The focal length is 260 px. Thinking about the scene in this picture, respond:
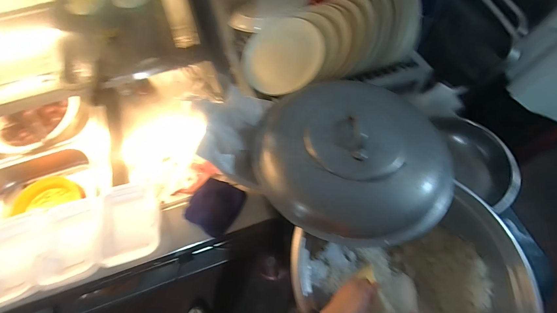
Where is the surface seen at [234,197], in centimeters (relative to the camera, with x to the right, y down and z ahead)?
(-10.5, 9.7, 61.8)

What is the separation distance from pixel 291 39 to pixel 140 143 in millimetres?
607

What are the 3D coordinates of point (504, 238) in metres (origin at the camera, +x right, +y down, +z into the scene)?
(0.433, 0.158, 0.500)

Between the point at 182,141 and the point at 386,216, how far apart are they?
2.464 feet

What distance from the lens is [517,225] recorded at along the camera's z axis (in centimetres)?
66.3

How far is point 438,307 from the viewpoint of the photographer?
0.542 m

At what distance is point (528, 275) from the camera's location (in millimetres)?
461

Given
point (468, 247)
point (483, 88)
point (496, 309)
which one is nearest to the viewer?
point (496, 309)

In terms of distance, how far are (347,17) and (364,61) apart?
11.5 centimetres

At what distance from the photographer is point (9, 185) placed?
2.313ft

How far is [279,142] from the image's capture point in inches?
21.58

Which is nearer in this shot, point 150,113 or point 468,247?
point 468,247

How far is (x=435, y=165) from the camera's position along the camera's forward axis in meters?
0.524

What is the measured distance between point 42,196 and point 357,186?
0.790 m

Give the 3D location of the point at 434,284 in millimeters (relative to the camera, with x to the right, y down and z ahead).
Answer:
(340, 279, 570)

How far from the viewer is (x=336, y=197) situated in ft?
1.717

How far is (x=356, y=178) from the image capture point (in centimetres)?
51.9

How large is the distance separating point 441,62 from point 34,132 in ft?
4.375

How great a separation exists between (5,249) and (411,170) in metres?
0.905

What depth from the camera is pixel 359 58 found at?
0.658 meters

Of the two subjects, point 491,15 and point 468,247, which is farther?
point 491,15

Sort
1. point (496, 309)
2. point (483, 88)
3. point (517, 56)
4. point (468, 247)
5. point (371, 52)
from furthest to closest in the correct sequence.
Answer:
point (483, 88)
point (517, 56)
point (371, 52)
point (468, 247)
point (496, 309)

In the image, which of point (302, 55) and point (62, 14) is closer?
point (62, 14)
